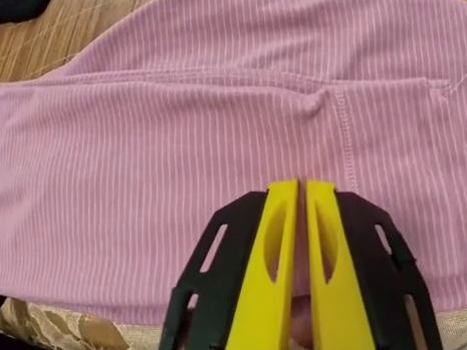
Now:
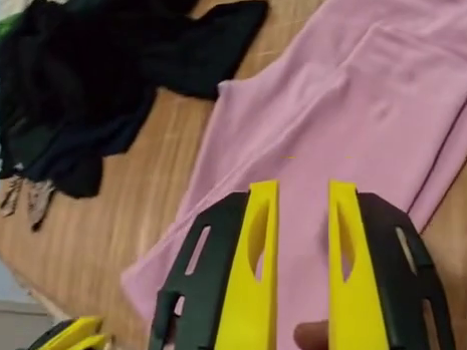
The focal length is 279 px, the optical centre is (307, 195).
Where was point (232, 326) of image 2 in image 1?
moved
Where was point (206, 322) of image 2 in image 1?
on the gripper
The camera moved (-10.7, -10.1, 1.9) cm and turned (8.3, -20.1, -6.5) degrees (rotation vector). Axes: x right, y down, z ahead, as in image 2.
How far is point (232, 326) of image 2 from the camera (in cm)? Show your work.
Same point in image 1: it moved, so can't triangulate
Depth by eye ≈ 6.5 cm
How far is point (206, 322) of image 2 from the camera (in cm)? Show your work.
Same point in image 1: it moves with the camera, so can't triangulate
Depth by eye ≈ 6.5 cm
